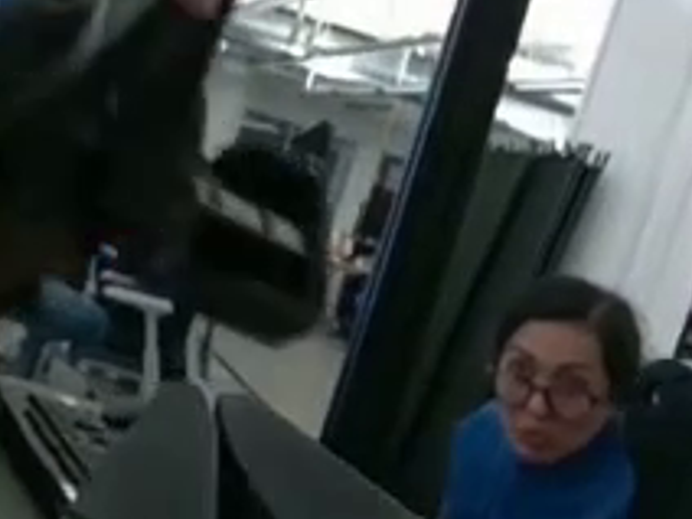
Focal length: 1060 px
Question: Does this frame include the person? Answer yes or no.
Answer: yes

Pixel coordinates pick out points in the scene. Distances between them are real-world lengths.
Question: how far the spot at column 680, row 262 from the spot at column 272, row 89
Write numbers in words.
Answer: one hundred ninety-one centimetres

